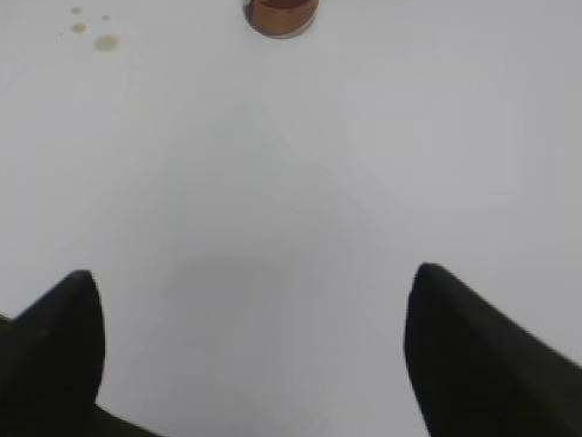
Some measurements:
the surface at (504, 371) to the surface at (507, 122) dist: 36.2 centimeters
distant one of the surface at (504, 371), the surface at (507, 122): the surface at (507, 122)
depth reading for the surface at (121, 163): 37.2 centimeters
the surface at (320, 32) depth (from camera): 43.4 centimeters
